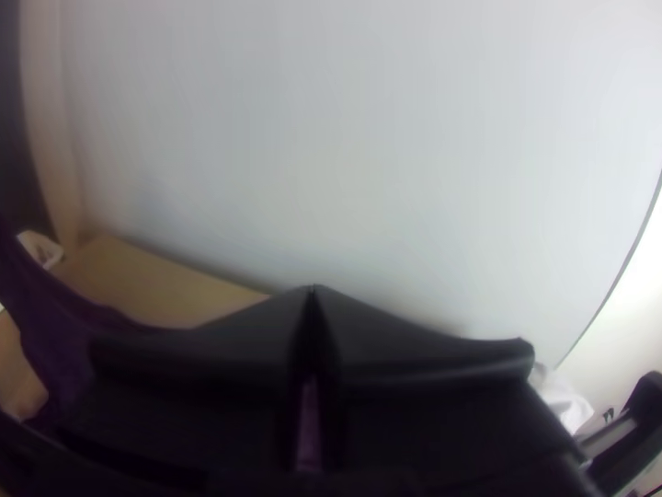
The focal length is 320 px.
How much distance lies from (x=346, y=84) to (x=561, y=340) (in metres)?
0.89

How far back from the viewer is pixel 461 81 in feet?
1.54

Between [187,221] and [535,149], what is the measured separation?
88.1 centimetres

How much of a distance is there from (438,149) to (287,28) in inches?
14.76

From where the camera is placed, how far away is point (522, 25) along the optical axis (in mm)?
372

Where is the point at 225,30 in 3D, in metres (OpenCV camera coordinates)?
(-0.219, -0.451, 0.519)

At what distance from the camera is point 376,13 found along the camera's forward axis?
1.443ft

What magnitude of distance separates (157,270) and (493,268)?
0.83 m

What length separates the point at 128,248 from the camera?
794 mm

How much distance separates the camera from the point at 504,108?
1.549 ft

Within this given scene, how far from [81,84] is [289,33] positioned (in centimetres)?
77.7

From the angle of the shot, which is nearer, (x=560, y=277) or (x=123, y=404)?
(x=123, y=404)

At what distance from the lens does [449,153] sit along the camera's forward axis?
0.55m

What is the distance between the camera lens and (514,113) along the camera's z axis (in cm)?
47.0

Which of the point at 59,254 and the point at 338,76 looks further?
the point at 59,254

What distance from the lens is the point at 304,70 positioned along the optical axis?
1.752ft

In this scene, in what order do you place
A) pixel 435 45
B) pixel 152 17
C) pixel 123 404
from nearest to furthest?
1. pixel 123 404
2. pixel 435 45
3. pixel 152 17

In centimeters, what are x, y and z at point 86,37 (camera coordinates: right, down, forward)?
(-76.1, -63.1, 58.8)

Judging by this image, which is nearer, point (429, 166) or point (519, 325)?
point (429, 166)

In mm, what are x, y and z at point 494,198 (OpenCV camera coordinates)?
(330, -92, 572)

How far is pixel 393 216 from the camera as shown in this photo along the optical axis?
65.5 cm

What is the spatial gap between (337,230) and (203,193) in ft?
1.19

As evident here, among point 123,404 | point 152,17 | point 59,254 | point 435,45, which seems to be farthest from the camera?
point 59,254
